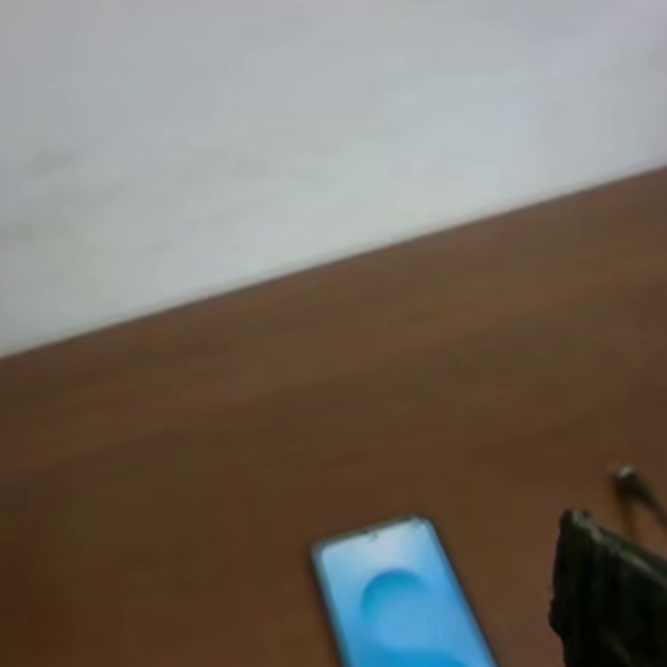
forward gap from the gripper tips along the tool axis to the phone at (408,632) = 16.0 centimeters.
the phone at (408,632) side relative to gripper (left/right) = Right.
